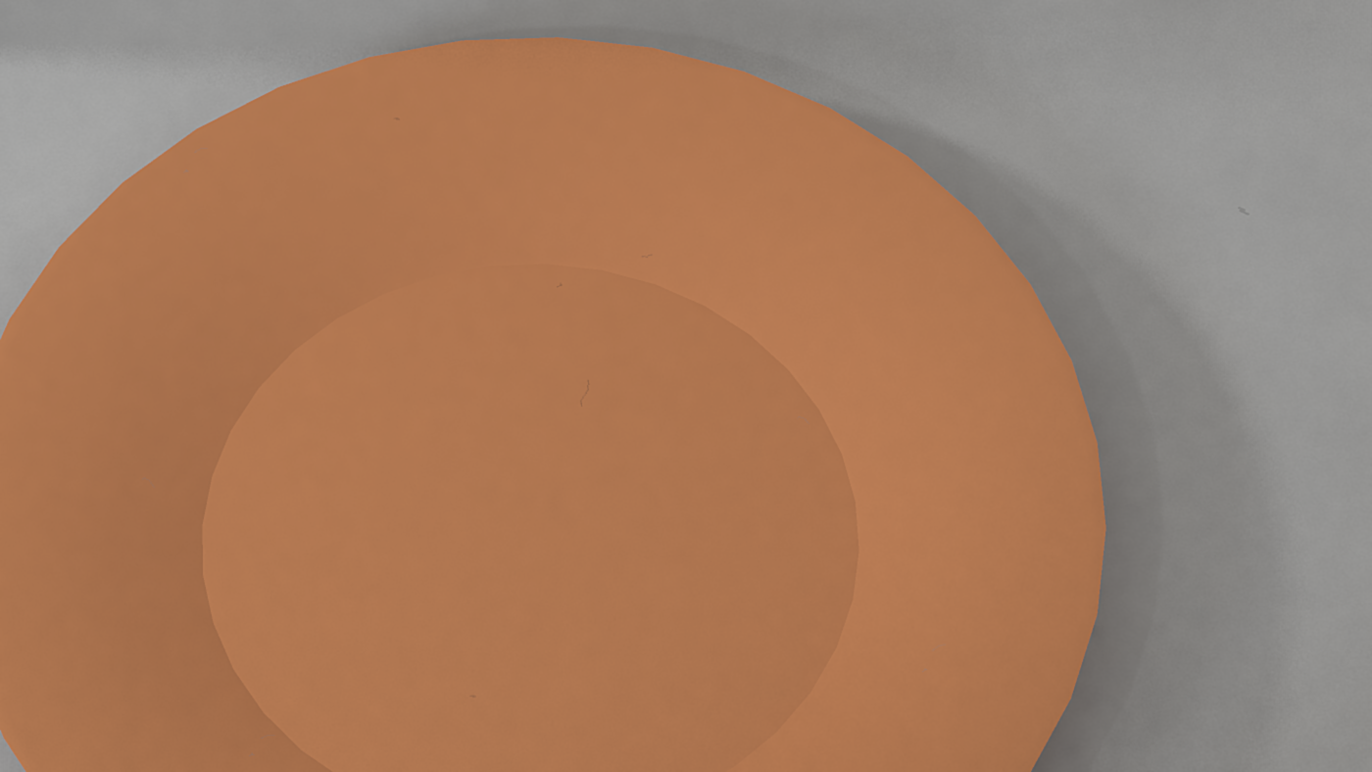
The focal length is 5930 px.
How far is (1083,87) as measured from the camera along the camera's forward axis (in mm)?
1352

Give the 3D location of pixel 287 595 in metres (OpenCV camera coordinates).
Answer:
(-0.086, 0.045, 1.273)

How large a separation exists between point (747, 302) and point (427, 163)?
7.9cm

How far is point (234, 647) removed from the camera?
4.152 ft

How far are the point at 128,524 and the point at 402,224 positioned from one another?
0.319 feet

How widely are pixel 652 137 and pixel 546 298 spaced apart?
0.045m

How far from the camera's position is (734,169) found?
1.323 meters

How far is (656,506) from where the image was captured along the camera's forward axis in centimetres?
128.6

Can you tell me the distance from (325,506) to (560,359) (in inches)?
2.49

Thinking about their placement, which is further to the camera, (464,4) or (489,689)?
(464,4)

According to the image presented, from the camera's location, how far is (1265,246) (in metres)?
1.329

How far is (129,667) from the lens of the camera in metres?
1.255

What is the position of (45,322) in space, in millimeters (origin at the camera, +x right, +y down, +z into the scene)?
(-140, -14, 1294)

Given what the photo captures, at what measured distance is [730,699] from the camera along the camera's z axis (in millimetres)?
1261

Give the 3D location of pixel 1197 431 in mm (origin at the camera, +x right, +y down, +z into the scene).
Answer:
(112, 10, 1303)

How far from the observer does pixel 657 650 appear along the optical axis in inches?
49.87

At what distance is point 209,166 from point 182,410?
0.195 ft

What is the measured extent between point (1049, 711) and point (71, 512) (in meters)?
0.214

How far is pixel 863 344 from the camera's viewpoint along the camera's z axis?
4.275ft
